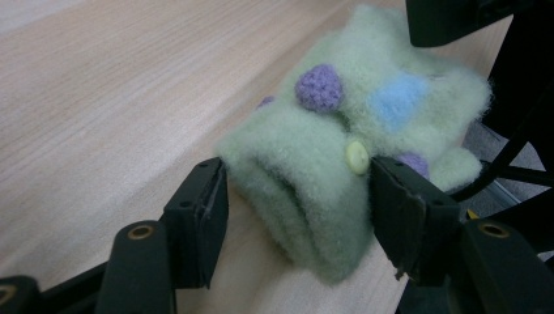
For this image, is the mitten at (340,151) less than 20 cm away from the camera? Yes
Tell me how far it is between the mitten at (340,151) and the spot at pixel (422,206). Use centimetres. 3.5 cm
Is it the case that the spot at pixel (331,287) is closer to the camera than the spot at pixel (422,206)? No
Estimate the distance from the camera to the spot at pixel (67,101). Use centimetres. 10.6 cm
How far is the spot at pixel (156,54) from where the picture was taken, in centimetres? 12.7 cm
